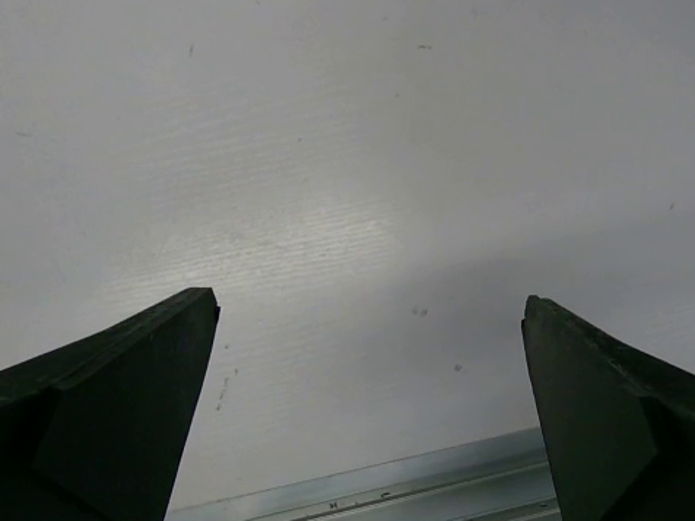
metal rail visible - yes
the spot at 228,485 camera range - 35.2 cm
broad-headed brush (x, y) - not in the image
